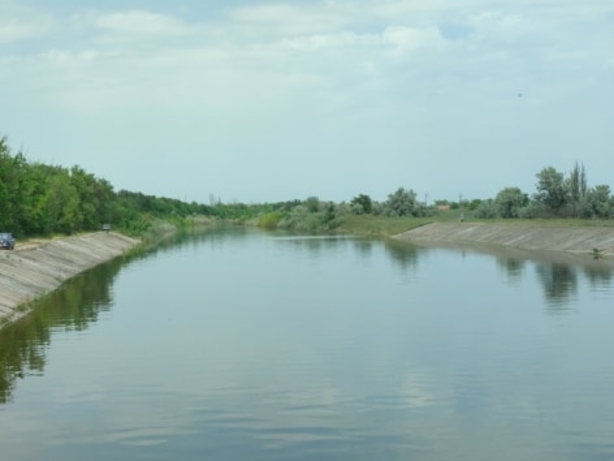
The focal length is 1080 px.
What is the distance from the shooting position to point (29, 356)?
2648 cm

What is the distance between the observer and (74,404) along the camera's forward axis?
63.6 ft

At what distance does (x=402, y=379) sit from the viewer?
21731mm

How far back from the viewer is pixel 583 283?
48.5m

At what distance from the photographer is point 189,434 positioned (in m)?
16.6

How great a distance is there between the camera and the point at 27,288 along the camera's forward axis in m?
47.4

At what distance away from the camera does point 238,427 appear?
1701cm

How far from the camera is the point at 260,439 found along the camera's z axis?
16.1 meters

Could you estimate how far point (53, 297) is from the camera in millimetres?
46340
